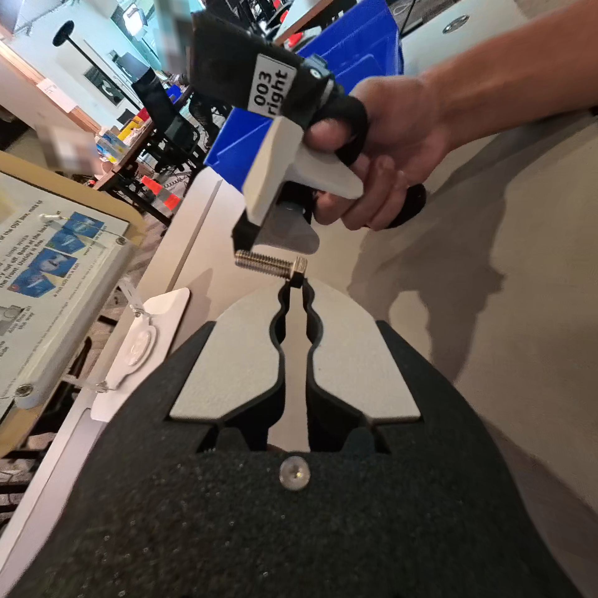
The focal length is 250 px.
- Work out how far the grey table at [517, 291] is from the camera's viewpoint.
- It's about 17.7 cm away.
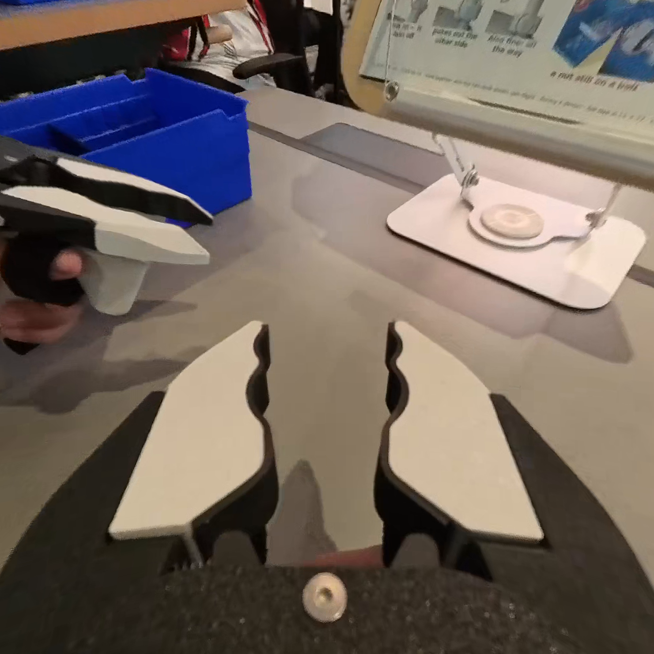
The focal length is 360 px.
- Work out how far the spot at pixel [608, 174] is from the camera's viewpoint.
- It's about 22.4 cm away.
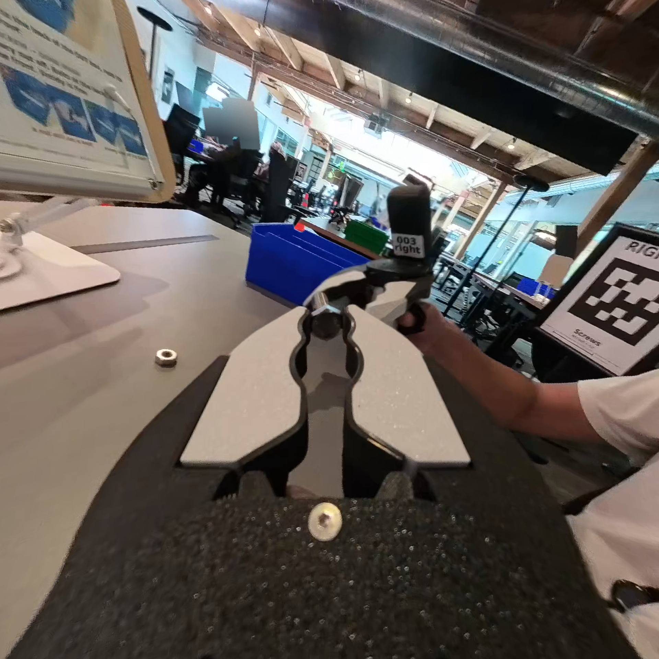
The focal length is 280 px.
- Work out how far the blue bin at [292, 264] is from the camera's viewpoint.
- It's about 48.6 cm away.
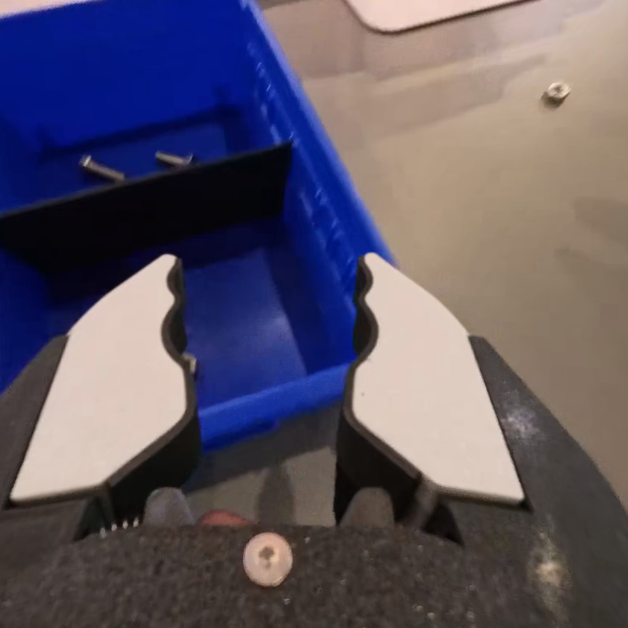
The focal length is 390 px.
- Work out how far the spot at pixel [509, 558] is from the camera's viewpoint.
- It's about 5.8 cm away.
